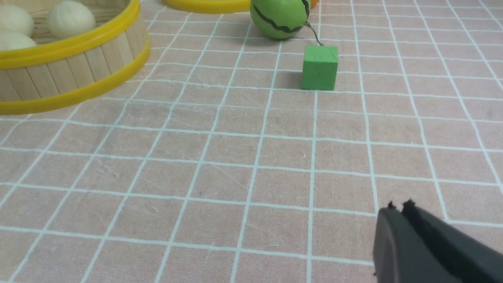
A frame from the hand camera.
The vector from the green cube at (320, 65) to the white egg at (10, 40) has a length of 12.2 inches.
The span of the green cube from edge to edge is 1.3 inches.
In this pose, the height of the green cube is 1.3 inches.
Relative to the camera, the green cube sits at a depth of 14.1 inches.
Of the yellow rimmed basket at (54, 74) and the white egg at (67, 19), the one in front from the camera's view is the yellow rimmed basket.
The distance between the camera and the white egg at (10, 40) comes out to 13.9 inches.
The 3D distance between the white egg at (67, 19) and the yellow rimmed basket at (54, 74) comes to 3.7 inches.
